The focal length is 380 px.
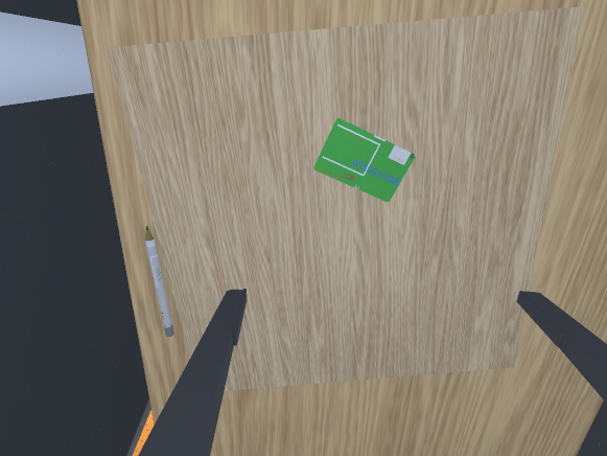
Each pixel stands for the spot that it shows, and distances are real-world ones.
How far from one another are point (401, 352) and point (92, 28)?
46.4 centimetres

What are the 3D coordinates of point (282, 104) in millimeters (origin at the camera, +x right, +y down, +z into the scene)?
(-19, -113, 347)

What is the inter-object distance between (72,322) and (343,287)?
0.632 m

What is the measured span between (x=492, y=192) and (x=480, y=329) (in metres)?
0.176

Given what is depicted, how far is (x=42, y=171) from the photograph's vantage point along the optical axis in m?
0.671

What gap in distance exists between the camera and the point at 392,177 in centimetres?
37.6

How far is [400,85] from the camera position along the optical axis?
1.125ft

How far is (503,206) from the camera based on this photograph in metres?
0.392

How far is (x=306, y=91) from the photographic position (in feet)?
1.127

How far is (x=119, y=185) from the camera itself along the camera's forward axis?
375 mm

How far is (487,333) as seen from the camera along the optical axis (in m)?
0.457

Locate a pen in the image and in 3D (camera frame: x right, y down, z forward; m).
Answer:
(159,282), at (-0.156, 0.060, 0.409)

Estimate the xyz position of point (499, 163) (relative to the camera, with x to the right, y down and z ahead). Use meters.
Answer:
(0.195, -0.064, 0.374)

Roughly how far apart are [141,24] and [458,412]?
581 mm

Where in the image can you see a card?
[363,160]

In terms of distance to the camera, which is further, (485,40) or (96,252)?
(96,252)

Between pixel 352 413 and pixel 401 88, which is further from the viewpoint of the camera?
pixel 352 413

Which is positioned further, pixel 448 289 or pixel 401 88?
pixel 448 289

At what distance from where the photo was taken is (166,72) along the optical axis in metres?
0.335
